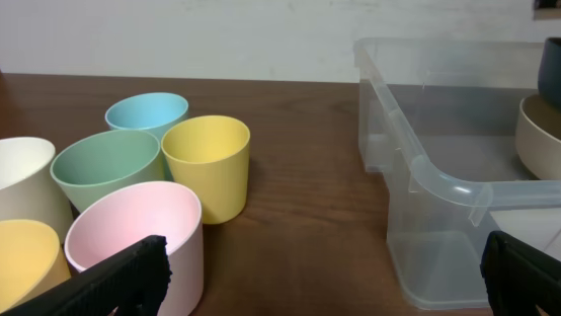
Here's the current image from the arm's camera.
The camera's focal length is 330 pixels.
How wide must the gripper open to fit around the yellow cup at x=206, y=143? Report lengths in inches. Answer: 2.5 inches
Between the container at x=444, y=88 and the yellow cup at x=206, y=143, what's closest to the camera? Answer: the yellow cup
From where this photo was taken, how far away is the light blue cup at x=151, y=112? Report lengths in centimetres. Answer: 35.9 centimetres
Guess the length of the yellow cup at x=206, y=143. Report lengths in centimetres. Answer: 10.2 centimetres
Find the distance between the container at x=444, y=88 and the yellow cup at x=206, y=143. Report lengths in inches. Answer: 11.5 inches
